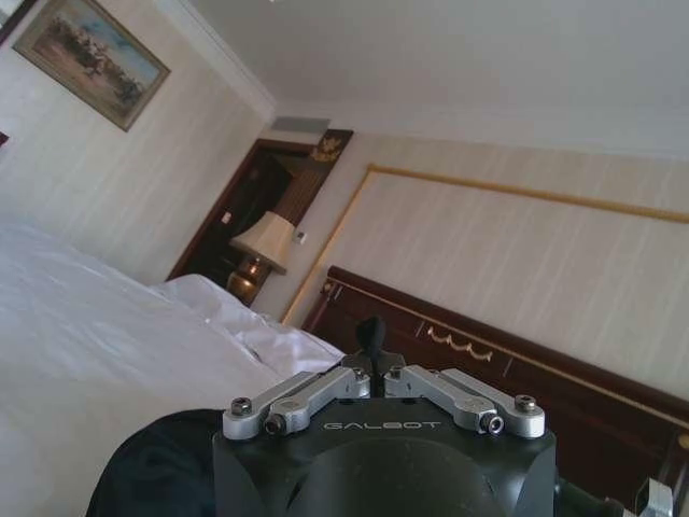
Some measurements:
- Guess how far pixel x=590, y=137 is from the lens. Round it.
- About 2.3m
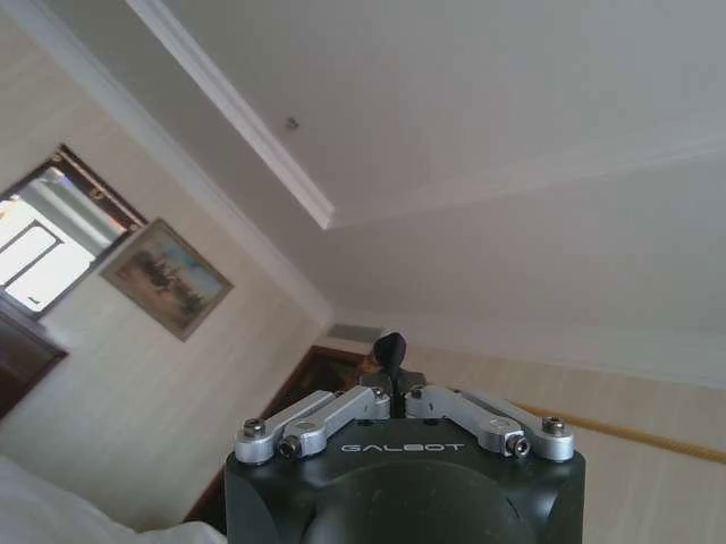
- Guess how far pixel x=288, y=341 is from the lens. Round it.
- About 4.1m
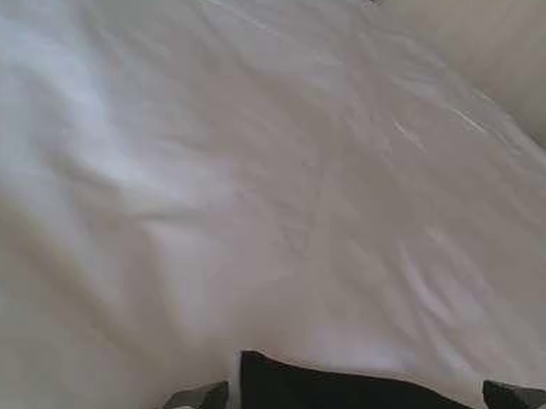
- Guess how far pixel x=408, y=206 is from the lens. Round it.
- About 0.4m
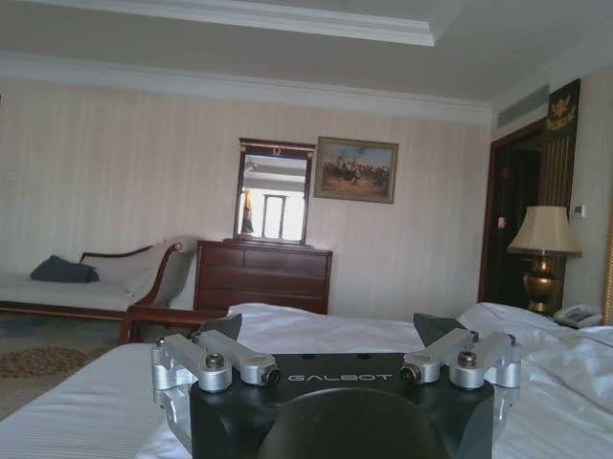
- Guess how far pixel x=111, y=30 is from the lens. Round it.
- About 2.9m
